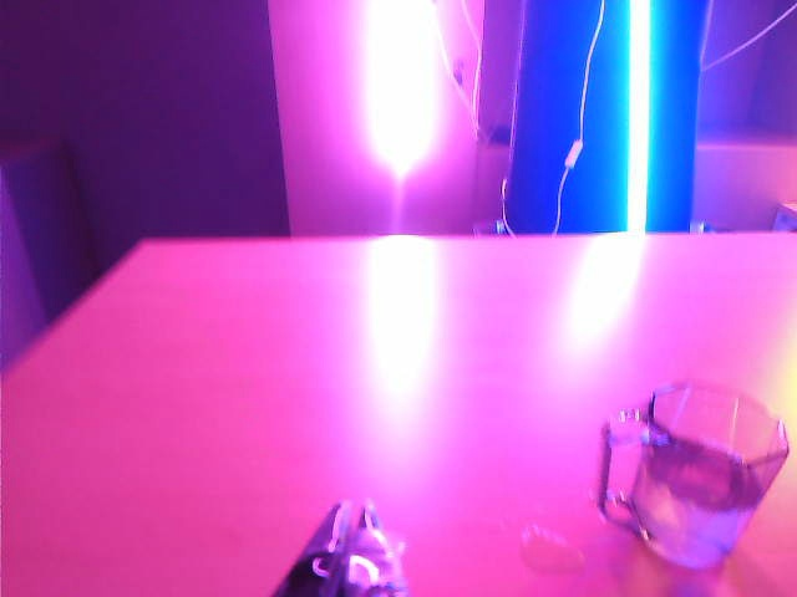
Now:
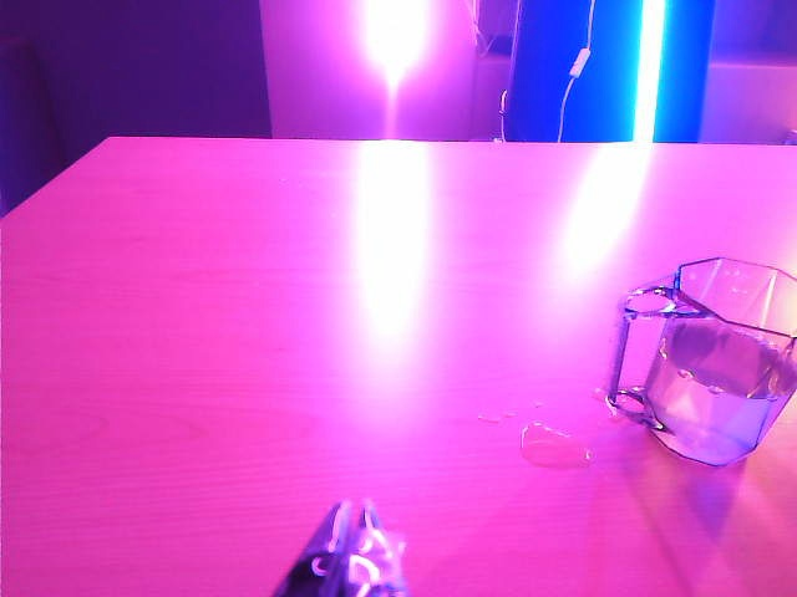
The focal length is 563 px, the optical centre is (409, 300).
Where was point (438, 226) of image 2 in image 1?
[445, 327]
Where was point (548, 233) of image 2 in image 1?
[546, 331]
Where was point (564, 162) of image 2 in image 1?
[561, 256]
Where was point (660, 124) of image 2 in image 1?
[652, 209]
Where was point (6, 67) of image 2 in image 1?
[42, 167]
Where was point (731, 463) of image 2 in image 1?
[710, 566]
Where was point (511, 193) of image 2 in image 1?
[511, 290]
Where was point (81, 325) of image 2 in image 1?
[125, 438]
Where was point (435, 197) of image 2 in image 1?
[441, 296]
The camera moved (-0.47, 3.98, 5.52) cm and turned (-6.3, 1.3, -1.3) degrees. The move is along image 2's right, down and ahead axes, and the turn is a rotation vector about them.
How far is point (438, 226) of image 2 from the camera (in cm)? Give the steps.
In image 1: (445, 327)
Lens distortion: small
With the camera's turn undone = (445, 327) rotated by (6.3, -1.3, 1.3) degrees = (432, 266)
Shift in y = 266 - 226 = 40 px
Pixels from centre = 266 - 300 = -34 px
Depth = (focal length * move down - pixels from centre * move ahead) / shift = (563 * 3.98 - (-34) * 5.52) / 40 = (2240.74 - (-187.68)) / 40 = 2428.42 / 40 = 60.7 cm
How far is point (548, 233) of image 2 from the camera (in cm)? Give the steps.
In image 1: (546, 331)
Lens distortion: small
With the camera's turn undone = (546, 331) rotated by (6.3, -1.3, 1.3) degrees = (532, 272)
Shift in y = 272 - 233 = 39 px
Pixels from centre = 272 - 300 = -28 px
Depth = (focal length * move down - pixels from centre * move ahead) / shift = (563 * 3.98 - (-28) * 5.52) / 39 = (2240.74 - (-154.56)) / 39 = 2395.3 / 39 = 61.4 cm
